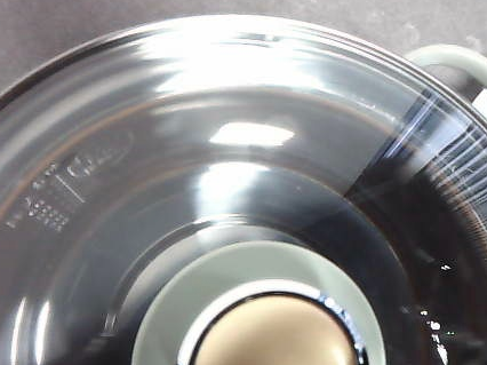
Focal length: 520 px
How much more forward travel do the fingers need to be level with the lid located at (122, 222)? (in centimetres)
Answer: 5.1 centimetres
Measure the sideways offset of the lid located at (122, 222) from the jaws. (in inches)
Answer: left by 2.1 inches
